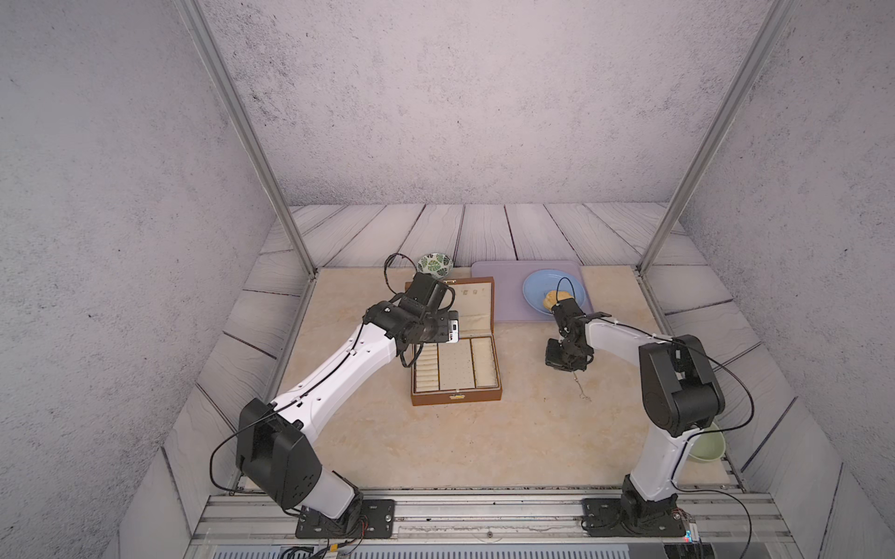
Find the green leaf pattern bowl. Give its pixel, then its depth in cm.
(438, 264), 121.7 cm
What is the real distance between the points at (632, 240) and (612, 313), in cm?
27.1
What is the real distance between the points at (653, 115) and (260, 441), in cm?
107.8
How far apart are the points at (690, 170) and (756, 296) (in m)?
0.39
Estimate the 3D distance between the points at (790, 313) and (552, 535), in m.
0.67
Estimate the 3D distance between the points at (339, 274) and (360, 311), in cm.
20.7
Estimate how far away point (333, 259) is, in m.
1.25
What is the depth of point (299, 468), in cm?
42.8
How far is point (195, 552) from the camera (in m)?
0.72
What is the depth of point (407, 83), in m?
0.83
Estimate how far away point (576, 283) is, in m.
1.16
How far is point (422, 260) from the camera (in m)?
1.20
